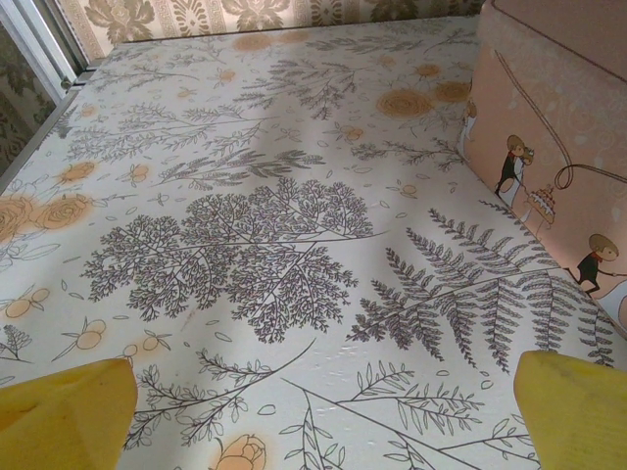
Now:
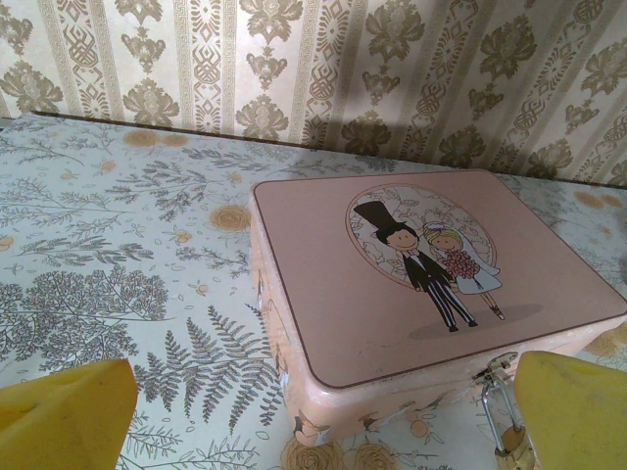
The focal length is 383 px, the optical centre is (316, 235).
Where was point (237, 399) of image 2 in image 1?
[538, 333]
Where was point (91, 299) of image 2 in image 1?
[266, 221]
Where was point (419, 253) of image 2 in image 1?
out of view
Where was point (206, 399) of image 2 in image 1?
[488, 337]
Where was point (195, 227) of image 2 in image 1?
[363, 121]
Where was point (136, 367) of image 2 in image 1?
[364, 302]
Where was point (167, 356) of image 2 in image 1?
[401, 283]
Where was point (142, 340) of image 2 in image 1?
[356, 265]
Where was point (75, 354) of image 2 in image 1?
[273, 294]
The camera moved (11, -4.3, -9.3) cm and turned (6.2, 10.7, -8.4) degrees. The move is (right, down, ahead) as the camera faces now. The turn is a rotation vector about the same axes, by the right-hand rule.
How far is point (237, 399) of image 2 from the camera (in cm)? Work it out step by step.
Same point in image 1: (538, 333)
Lens distortion: small
With the camera's turn undone = (538, 333) rotated by (-6.2, -10.7, 8.4) degrees = (439, 394)
Disparity in x = 439 - 237 = 202 px
Pixels from centre = 439 - 316 = 123 px
Depth = (focal length * move right - pixels from centre * move ahead) / disparity = (383 * 11 - 123 * (-9.3)) / 202 = (4213 - (-1143.9)) / 202 = 5356.9 / 202 = 26.5 cm
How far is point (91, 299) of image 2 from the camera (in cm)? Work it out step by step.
Same point in image 1: (266, 221)
Lens distortion: small
With the camera's turn undone = (266, 221) rotated by (-6.2, -10.7, 8.4) degrees = (190, 250)
Disparity in x = 190 - 91 = 99 px
Pixels from centre = 190 - 316 = -126 px
Depth = (focal length * move right - pixels from centre * move ahead) / disparity = (383 * 11 - (-126) * (-9.3)) / 99 = (4213 - 1171.8) / 99 = 3041.2 / 99 = 30.7 cm
